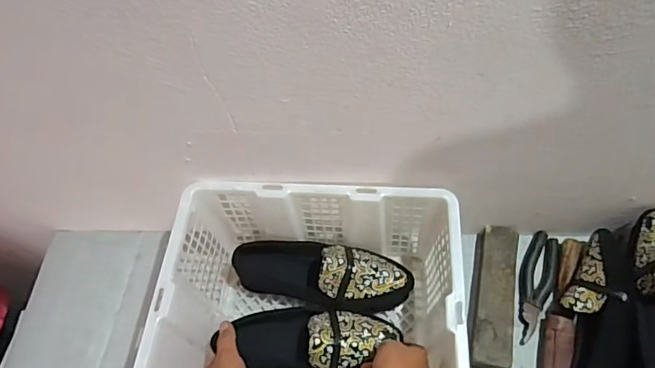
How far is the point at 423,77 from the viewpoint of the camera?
0.451m

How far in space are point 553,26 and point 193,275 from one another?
0.497 meters

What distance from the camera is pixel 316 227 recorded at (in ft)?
2.270

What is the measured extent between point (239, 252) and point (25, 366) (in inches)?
12.82

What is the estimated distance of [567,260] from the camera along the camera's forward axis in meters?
0.686

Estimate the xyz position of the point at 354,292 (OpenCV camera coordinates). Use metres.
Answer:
(0.037, 0.146, 0.657)

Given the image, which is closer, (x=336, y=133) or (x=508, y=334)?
(x=336, y=133)

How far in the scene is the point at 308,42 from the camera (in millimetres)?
424

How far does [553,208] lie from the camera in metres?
0.652

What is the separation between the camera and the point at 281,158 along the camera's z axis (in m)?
0.587

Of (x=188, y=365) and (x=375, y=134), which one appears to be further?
(x=188, y=365)

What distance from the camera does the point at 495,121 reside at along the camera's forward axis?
1.654ft

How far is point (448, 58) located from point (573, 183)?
290 mm

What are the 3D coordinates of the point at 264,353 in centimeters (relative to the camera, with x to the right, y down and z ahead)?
(-8.1, 22.3, 65.7)

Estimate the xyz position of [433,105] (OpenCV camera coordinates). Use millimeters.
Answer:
(107, -79, 484)

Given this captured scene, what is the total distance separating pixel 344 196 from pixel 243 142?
5.81 inches

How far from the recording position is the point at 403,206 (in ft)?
2.062

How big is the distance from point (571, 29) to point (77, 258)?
29.22 inches

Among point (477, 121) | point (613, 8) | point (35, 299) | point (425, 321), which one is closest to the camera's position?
point (613, 8)

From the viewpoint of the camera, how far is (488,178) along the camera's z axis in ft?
1.970

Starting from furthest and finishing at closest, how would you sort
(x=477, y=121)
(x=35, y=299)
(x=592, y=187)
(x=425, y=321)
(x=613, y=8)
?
(x=35, y=299) > (x=425, y=321) > (x=592, y=187) > (x=477, y=121) > (x=613, y=8)

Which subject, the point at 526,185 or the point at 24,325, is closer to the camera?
the point at 526,185

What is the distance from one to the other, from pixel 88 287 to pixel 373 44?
1.909 ft
